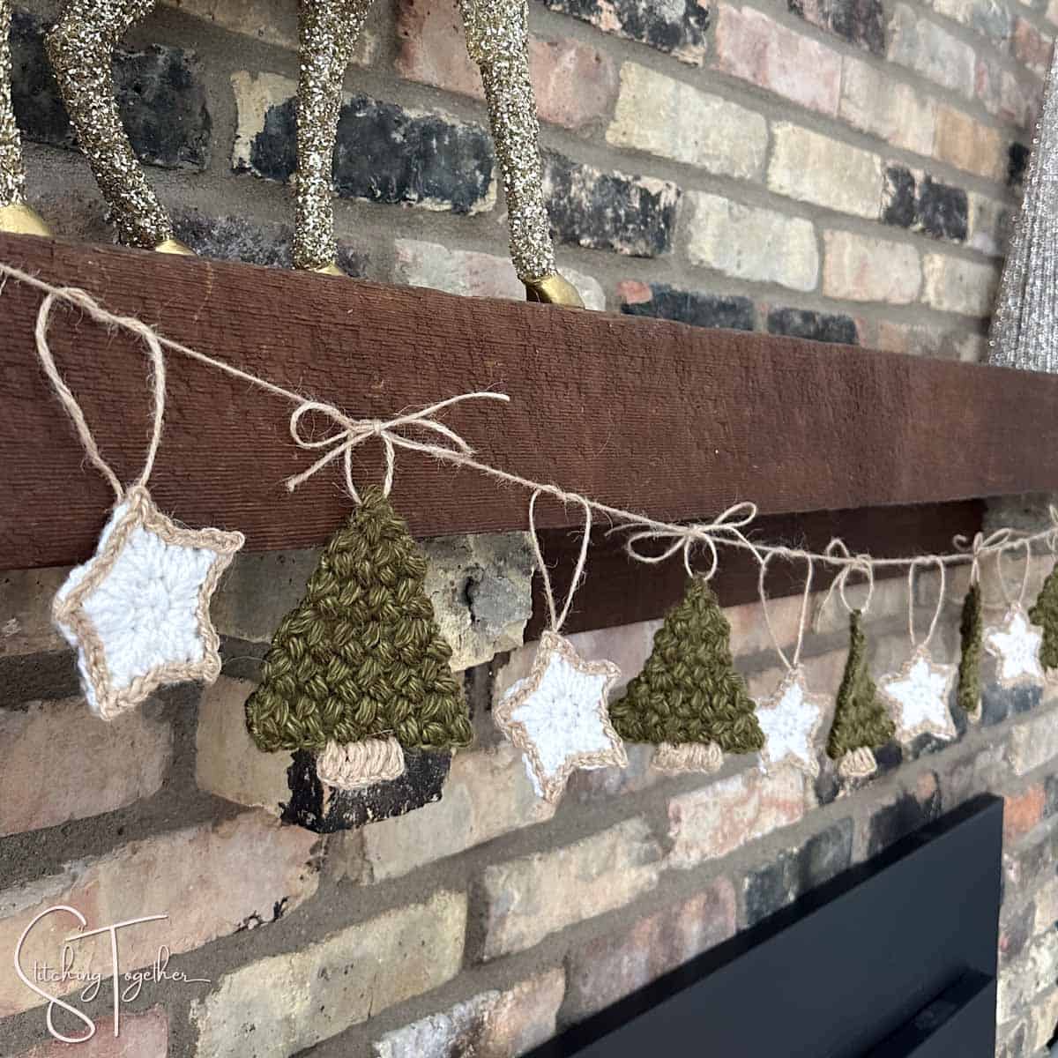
From the camera's viewpoint, the farther of the white crochet star @ column 143, row 607 and the charred black brick @ column 387, row 153 is the charred black brick.
The true width of the white crochet star @ column 143, row 607 is 8.0 centimetres.
The Euclidean distance from the twine bow @ column 384, row 434 to the charred black brick @ column 387, row 153 measures 26.7 centimetres.
Along the camera's viewing axis, the twine bow @ column 384, row 434 is 64.3 centimetres out.
